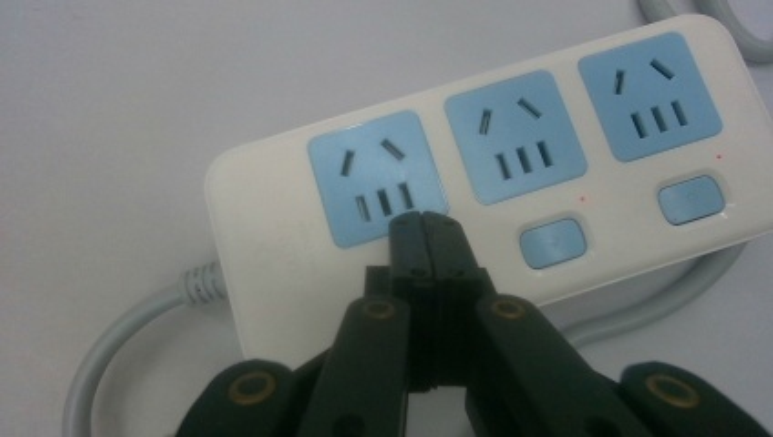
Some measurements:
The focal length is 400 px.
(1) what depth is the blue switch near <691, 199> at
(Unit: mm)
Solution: 111 mm
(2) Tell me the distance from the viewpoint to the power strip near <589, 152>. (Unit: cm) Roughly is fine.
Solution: 11 cm
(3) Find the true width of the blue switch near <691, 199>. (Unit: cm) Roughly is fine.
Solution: 1 cm
